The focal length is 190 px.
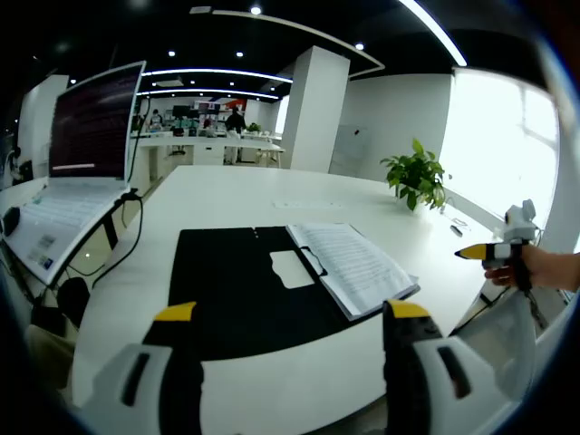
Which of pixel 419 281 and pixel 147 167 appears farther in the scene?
pixel 147 167

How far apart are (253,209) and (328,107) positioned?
2780 millimetres

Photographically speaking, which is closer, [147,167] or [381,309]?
[381,309]

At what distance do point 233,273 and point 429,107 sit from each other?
295.4 cm

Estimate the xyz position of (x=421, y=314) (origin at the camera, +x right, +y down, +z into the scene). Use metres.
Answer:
(0.069, 0.052, 0.074)

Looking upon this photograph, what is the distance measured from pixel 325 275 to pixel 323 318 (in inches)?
3.32

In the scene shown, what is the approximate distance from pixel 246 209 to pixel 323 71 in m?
2.900

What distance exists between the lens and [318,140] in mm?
2841

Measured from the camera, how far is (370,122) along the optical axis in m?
2.793

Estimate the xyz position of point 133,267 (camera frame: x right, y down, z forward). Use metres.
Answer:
(-0.327, 0.104, 0.284)

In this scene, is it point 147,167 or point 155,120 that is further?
point 155,120

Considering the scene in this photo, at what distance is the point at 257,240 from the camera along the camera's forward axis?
40.5 cm

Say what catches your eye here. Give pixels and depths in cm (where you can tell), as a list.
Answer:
- open laptop (77, 171)
- black folder (240, 281): 30.3 cm
- potted plant (417, 182)

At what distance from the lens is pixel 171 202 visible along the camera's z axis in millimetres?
540

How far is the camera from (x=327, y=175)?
87.0cm

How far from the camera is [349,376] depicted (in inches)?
6.62

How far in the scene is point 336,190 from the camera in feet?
2.290

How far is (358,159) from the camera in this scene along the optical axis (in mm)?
3190
